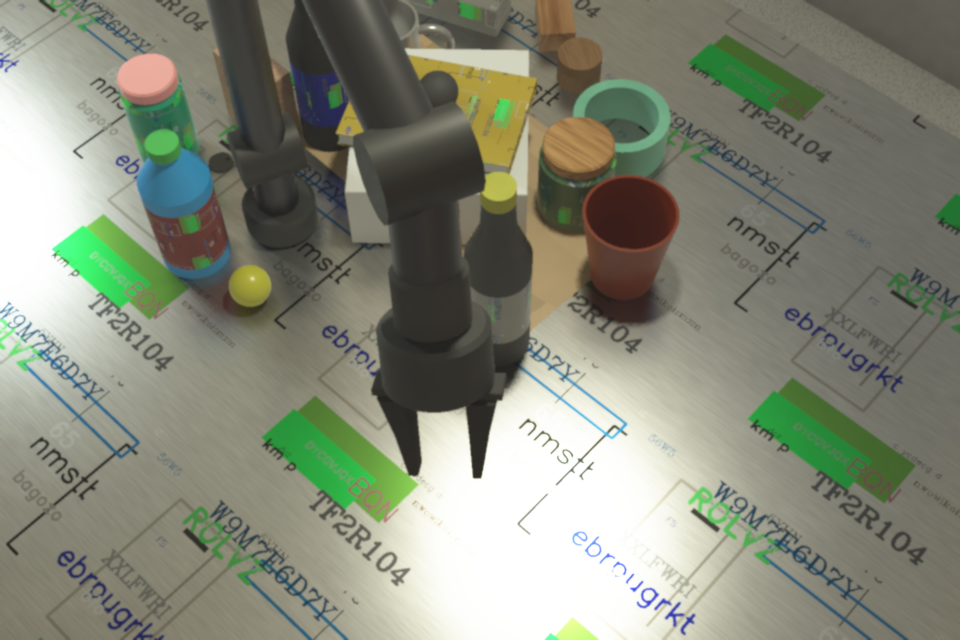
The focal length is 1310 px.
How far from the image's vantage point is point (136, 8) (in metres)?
1.495

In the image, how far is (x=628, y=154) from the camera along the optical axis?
1313 mm

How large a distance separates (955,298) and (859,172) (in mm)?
171

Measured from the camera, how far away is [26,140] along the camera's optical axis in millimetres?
1389

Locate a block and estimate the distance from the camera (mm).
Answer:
[554,23], 1439 mm

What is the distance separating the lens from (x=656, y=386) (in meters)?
1.219

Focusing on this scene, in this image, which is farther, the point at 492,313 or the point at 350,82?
the point at 492,313

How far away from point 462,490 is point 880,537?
36.4 cm

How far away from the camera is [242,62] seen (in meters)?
1.117

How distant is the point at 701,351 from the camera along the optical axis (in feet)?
4.065

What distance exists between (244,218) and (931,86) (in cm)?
172.8

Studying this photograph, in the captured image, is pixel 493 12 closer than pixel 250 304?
No

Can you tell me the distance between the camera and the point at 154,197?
119.3cm

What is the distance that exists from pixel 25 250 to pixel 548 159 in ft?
1.735

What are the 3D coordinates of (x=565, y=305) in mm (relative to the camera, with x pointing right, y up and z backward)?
(83, 14, -1269)

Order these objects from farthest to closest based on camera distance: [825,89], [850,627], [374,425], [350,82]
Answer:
[825,89] → [374,425] → [850,627] → [350,82]

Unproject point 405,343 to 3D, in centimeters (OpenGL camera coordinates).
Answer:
(-4.6, -1.4, -80.7)

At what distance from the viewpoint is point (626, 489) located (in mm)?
1162
